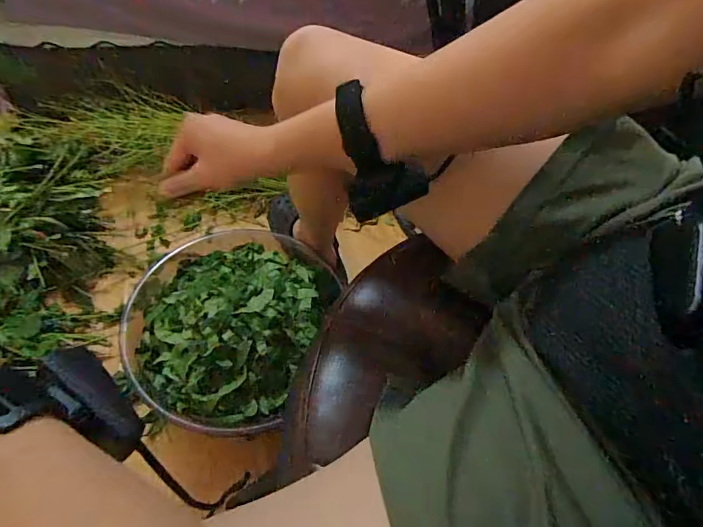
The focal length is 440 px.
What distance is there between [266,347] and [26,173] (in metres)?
0.66

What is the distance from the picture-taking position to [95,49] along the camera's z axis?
994 mm

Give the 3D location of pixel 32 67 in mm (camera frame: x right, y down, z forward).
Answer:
(-704, -431, 961)

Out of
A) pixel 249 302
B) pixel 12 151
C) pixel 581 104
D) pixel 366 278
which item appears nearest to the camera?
pixel 581 104

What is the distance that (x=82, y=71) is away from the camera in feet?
3.25

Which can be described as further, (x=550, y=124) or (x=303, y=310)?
(x=303, y=310)

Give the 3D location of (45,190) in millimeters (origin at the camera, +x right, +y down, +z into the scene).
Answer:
(-581, -138, 828)

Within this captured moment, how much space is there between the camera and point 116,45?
100.2 centimetres

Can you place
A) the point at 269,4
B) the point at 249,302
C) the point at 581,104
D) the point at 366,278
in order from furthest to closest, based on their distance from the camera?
1. the point at 269,4
2. the point at 249,302
3. the point at 366,278
4. the point at 581,104

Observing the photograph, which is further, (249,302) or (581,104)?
(249,302)

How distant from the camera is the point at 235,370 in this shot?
641 mm

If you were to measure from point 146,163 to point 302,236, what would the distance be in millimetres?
448

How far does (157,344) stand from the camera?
66.6 centimetres

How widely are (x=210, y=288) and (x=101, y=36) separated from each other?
0.70 m

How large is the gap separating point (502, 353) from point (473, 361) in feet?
0.07

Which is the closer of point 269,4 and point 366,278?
point 366,278

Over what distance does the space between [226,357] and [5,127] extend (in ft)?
2.41

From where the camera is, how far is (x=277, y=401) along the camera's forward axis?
0.66m

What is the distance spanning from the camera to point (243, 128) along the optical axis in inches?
15.82

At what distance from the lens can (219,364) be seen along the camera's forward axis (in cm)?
63.9

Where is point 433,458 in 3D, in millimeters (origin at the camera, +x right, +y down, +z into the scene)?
(54, 129, 293)

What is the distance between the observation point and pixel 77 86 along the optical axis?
0.98m

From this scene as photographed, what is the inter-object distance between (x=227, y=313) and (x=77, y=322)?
1.184 feet
